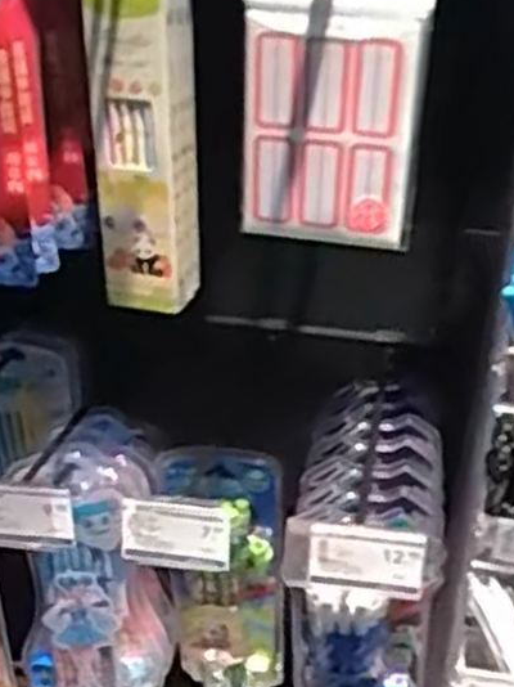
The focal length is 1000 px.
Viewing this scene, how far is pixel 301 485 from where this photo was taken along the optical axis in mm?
703

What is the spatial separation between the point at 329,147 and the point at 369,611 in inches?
11.43

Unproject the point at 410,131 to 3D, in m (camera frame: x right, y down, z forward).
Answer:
(0.086, -0.117, 0.581)

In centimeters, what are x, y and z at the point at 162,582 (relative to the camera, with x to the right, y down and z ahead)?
(-7.7, 19.3, 80.1)

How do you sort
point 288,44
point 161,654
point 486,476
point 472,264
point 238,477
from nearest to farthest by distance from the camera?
point 288,44
point 486,476
point 238,477
point 161,654
point 472,264

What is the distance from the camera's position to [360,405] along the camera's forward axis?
2.679 feet

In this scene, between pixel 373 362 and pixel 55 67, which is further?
pixel 373 362

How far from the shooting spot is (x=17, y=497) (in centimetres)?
60.3

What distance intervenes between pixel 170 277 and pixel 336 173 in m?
0.119

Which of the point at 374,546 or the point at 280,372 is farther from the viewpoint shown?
the point at 280,372

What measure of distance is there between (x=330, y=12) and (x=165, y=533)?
30.4 cm

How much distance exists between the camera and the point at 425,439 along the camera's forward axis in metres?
0.785

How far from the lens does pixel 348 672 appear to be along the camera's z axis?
2.163ft

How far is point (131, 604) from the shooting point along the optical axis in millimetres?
758

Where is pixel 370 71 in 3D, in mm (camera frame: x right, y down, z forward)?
(61, -145, 562)

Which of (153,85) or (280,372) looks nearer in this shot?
(153,85)

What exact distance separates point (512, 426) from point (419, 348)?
257mm

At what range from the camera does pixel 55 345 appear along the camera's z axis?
0.867m

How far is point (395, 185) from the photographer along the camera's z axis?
584mm

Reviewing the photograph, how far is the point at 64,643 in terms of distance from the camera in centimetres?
76.7

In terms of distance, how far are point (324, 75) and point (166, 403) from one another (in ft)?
1.321

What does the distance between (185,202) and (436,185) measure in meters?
0.340

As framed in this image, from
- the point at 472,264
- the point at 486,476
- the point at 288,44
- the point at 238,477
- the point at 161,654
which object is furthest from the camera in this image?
the point at 472,264
